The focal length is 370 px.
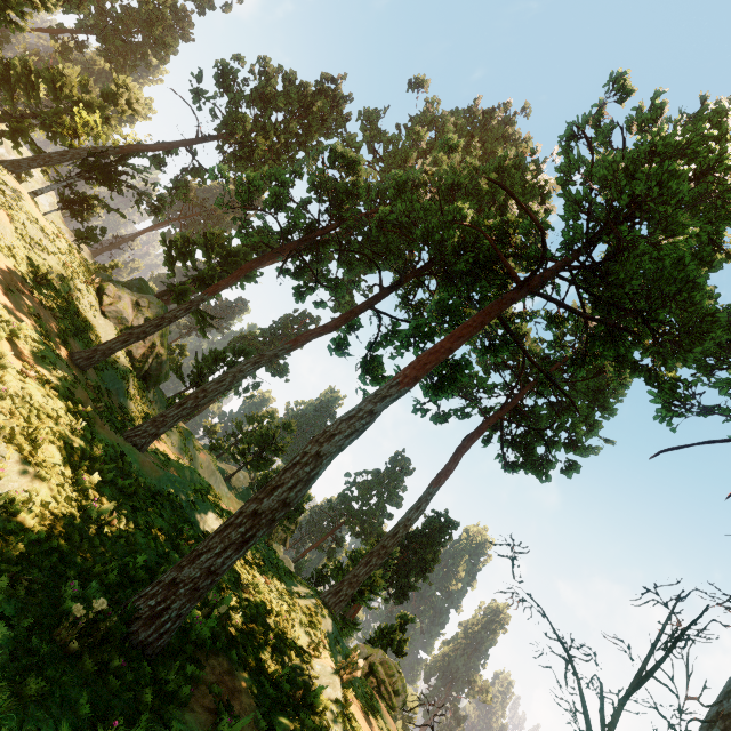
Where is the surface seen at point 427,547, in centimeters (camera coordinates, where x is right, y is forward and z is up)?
(857, 5031, -2508)

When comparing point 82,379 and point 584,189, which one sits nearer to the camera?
point 584,189

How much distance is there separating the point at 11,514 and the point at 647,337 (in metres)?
20.6

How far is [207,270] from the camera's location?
28.0 metres

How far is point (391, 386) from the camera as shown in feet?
32.8

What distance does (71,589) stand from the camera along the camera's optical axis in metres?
6.07

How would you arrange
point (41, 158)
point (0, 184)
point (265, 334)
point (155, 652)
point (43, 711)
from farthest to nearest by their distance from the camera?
point (265, 334)
point (41, 158)
point (0, 184)
point (155, 652)
point (43, 711)

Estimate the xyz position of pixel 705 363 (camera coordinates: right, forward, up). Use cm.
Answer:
(1081, 1162, 5)

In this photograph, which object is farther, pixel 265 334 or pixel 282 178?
pixel 265 334

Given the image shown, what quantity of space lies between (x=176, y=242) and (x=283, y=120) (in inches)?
656

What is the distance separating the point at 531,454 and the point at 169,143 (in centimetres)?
3657

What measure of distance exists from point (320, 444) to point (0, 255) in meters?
14.9

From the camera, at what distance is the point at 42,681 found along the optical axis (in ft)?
15.0

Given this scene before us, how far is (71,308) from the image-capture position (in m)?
17.7

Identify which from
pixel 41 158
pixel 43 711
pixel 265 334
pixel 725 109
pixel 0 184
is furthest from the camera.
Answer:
pixel 265 334

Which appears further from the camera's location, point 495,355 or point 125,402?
point 125,402

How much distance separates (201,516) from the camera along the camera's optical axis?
13.9 m

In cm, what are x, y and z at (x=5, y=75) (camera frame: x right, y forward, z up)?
(-3103, 3147, 2493)

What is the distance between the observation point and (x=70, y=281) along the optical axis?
61.5 feet

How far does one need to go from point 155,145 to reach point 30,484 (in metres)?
31.2

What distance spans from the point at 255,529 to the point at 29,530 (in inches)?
165

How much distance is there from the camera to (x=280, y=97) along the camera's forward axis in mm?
30172

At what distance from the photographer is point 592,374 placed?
77.8ft
